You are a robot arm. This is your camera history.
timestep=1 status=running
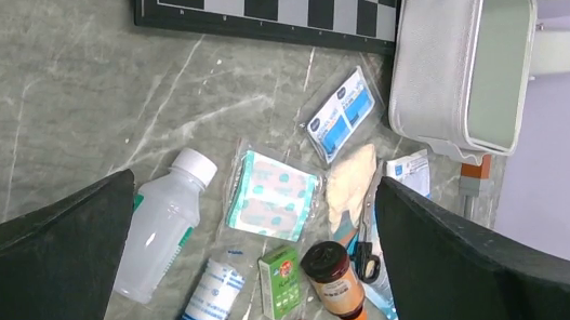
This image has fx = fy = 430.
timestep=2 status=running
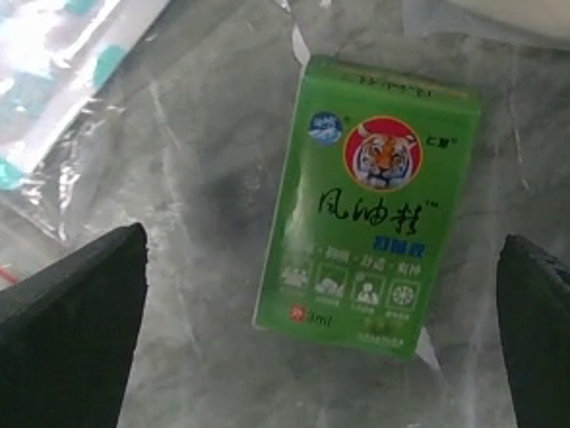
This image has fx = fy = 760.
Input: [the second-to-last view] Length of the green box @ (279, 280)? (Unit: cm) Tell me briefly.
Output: 6.2 centimeters or so.
